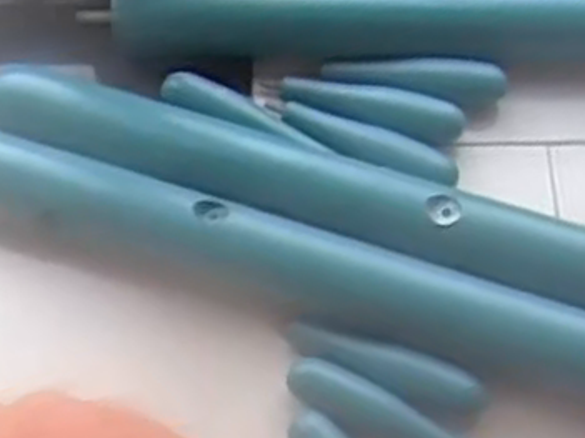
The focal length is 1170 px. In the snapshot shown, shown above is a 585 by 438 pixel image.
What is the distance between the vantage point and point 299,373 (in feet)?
2.320

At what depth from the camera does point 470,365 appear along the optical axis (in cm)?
70.0

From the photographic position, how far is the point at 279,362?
71.1 centimetres

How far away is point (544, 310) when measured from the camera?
0.692 meters

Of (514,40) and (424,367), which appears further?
(514,40)

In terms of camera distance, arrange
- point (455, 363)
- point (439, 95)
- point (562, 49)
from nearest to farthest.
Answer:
point (455, 363), point (439, 95), point (562, 49)

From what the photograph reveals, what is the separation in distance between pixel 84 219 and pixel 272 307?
127 mm

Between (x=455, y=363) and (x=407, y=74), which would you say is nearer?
(x=455, y=363)

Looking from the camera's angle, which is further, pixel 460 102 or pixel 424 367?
pixel 460 102

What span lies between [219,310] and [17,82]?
199 mm

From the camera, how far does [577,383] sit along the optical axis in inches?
27.01

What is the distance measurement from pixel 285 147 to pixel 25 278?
19.1 cm

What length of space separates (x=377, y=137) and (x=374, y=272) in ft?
0.377

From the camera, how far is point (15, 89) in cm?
75.7

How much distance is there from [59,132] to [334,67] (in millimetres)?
193

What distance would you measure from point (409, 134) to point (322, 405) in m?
0.194

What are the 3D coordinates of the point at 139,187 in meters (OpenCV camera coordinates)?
(-0.096, -0.020, 0.729)

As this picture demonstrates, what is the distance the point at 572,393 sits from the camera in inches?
27.08

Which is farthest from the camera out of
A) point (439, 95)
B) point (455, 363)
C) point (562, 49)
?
point (562, 49)

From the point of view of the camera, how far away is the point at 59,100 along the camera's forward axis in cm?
76.3

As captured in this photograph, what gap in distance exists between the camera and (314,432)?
690 mm

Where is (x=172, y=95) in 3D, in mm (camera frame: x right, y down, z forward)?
(-81, -83, 786)

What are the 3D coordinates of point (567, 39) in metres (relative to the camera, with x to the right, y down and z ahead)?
(0.203, -0.133, 0.853)
